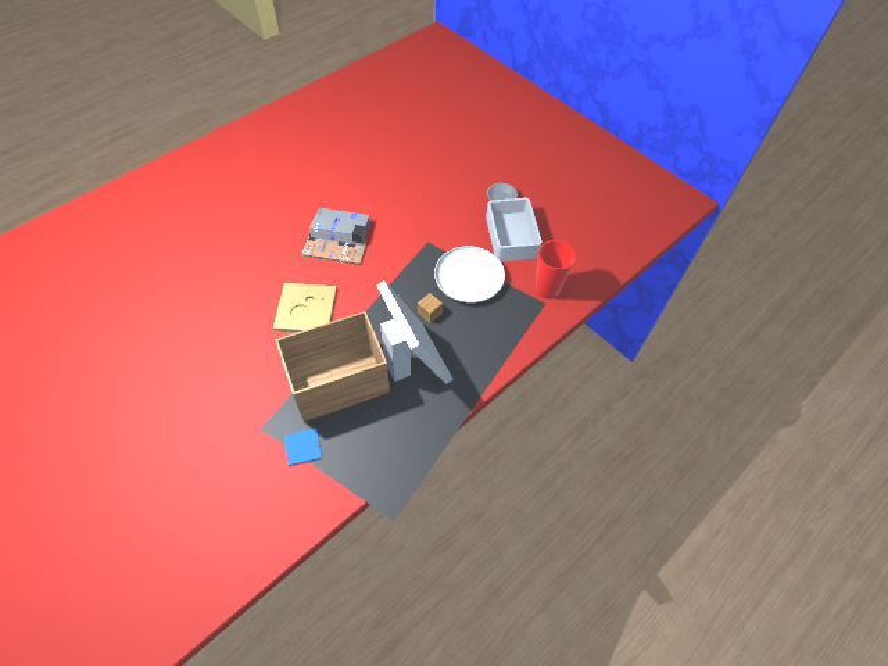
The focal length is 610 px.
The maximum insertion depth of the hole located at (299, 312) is 0.005m.
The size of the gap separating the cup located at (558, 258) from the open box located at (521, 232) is 0.054m.
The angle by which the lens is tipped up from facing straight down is 33°.
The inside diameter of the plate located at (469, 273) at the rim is 0.147m.
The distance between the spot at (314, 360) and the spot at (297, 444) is 0.173m.
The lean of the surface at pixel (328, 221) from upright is 82°.
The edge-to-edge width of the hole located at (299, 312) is 0.039m.
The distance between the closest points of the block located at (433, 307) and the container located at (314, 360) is 0.120m.
